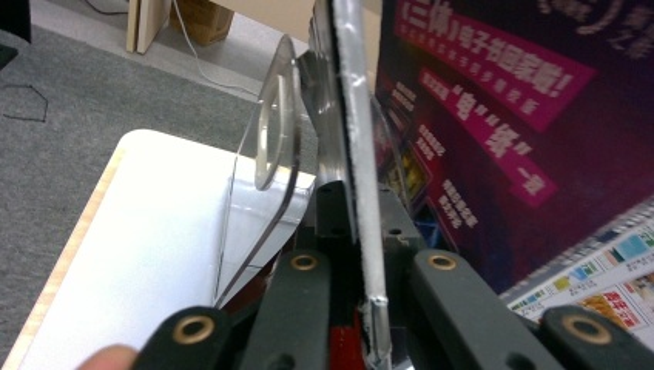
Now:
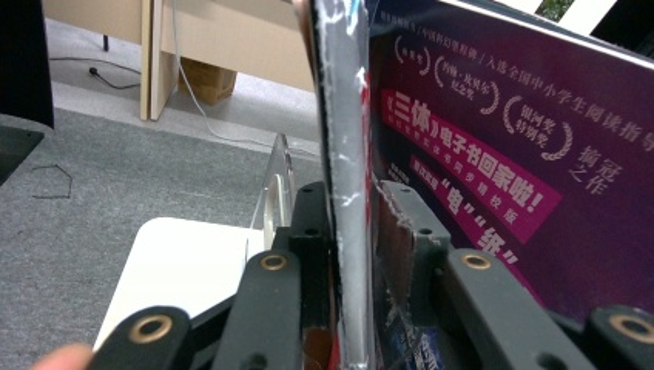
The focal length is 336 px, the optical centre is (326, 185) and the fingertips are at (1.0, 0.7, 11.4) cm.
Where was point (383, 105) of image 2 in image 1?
[397, 13]
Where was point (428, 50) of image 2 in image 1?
out of view
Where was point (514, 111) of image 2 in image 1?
out of view
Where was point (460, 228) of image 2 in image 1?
[468, 133]
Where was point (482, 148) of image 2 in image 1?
[506, 40]
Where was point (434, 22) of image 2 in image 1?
out of view
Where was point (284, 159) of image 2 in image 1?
[287, 62]
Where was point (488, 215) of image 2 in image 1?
[502, 111]
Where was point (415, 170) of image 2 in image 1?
[424, 83]
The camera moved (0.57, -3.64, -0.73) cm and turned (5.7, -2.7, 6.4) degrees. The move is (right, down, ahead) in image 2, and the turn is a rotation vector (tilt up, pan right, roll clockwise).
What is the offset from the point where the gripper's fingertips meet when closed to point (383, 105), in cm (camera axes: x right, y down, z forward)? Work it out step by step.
Same point in image 1: (397, 13)
Lens distortion: small
Corrected for the turn = (397, 13) rotated by (-5.7, 2.7, -6.4) degrees = (393, 44)
Shift in y = 44 − 105 = -61 px
Pixels from centre = 44 − 185 = -141 px
Depth = (focal length × move down − pixels from centre × move ahead) / shift = (336 × (-3.64) − (-141) × (-0.73)) / (-61) = (-1223.04 − 102.93) / (-61) = -1325.97 / (-61) = 21.7 cm
Right of the camera = (x − centre x) × depth / focal length = (383 − 326) × 21.7 / 336 = 3.7 cm
Down from the camera = (y − centre y) × depth / focal length = (105 − 185) × 21.7 / 336 = -5.2 cm
Offset = (right, down, depth) − fingertips = (3.7, -5.2, 21.7) − (1.0, 0.7, 11.4) = (2.7, -5.9, 10.3) cm
Would the fingertips close on that exact spot? no
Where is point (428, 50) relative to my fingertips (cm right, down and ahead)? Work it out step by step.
Same point in image 1: out of view, so can't triangulate
Depth ≈ 15.6 cm
Right of the camera = (x − centre x) × depth / focal length = (428 − 326) × 15.6 / 336 = 4.7 cm
Down from the camera = (y − centre y) × depth / focal length = (50 − 185) × 15.6 / 336 = -6.3 cm
Offset = (right, down, depth) − fingertips = (4.7, -6.3, 15.6) − (1.0, 0.7, 11.4) = (3.7, -7.0, 4.2) cm
Would the fingertips close on that exact spot? no
